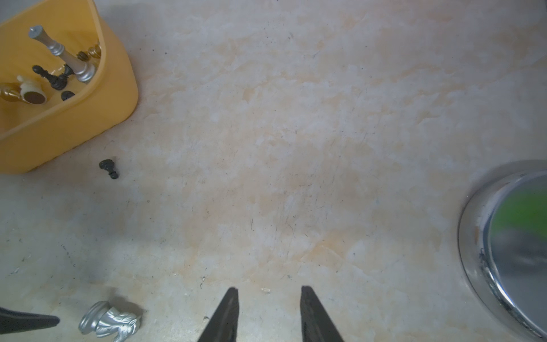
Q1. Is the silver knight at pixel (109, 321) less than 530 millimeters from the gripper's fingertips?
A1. Yes.

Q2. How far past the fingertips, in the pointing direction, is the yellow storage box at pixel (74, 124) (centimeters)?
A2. 17.1 centimeters.

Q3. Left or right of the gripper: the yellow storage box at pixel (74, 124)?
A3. Left.

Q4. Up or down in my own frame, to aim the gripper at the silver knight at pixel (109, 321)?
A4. Down.

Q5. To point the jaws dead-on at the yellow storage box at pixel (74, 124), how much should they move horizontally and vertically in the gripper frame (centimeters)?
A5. Left: 24.0 centimeters; up: 3.9 centimeters.

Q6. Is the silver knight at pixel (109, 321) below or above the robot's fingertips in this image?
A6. Below.

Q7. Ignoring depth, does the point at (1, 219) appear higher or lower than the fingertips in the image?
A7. Higher.

